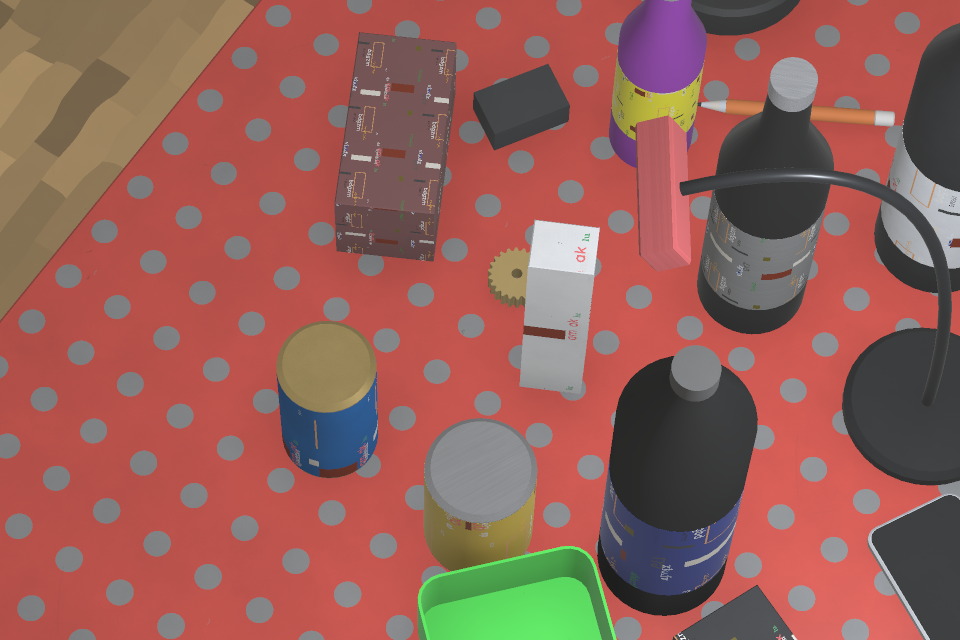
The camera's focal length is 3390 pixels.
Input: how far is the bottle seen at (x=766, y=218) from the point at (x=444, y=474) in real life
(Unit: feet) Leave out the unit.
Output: 0.9
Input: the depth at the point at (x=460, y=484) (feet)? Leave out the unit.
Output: 7.2
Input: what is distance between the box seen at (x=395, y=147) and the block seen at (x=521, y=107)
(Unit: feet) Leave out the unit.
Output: 0.4
